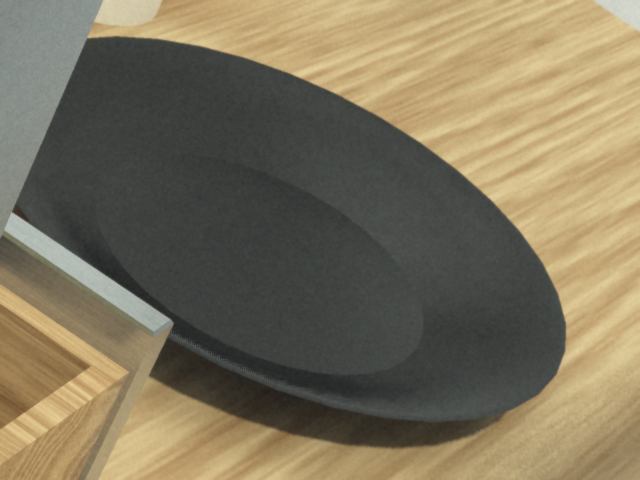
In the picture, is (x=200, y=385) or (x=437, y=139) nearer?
(x=200, y=385)

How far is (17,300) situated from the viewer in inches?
27.08

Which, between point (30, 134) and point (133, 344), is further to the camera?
point (133, 344)

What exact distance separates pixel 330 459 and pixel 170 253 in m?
0.105

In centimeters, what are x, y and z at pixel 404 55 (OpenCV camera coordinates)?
(3.8, -8.3, 111.7)

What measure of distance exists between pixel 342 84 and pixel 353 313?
0.616ft

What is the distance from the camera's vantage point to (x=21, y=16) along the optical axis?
42.8 centimetres

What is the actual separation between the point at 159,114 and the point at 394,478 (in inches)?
7.66

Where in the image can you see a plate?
[293,235]

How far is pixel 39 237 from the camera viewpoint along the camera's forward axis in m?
0.691

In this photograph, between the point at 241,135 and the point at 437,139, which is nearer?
the point at 241,135

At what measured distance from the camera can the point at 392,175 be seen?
97.9 cm

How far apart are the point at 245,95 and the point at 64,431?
0.340 m

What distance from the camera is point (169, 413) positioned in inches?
31.86

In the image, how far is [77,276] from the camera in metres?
0.682

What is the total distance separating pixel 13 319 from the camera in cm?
68.3

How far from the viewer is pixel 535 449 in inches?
34.88

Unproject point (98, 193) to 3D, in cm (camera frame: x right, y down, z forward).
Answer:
(-8.0, -1.7, 89.7)
